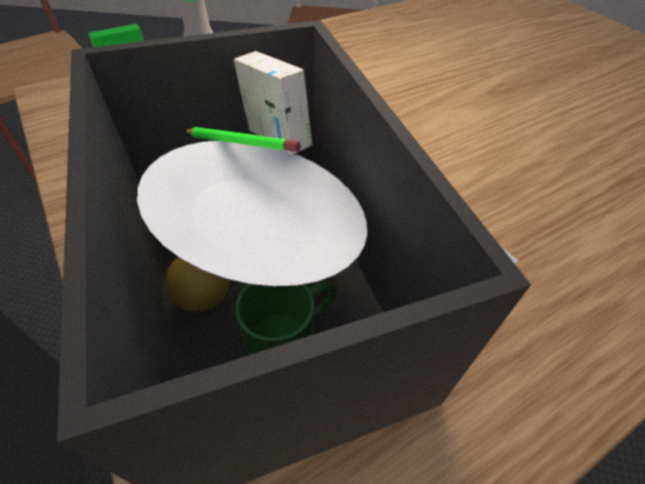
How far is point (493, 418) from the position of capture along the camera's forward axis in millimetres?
411

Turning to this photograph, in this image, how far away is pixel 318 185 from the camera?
1.459 feet

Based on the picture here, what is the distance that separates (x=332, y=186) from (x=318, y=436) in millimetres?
242

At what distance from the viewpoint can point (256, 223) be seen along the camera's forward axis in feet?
1.270

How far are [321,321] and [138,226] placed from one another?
0.744 ft

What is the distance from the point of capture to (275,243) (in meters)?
0.374

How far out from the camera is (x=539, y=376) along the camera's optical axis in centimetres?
43.9

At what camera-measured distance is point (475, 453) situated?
390 millimetres

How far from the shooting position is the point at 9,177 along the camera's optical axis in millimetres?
1899

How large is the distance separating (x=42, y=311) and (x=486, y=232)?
164.3cm

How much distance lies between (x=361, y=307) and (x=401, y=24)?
2.569 feet

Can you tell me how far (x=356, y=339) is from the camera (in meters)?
0.223

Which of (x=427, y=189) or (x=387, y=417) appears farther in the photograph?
(x=387, y=417)

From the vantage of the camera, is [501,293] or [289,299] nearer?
[501,293]

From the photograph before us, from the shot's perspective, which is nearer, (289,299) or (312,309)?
(312,309)

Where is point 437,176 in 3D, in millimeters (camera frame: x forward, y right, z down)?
(308, 86, -48)

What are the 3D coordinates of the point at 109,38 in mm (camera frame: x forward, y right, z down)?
(1663, -846, -807)
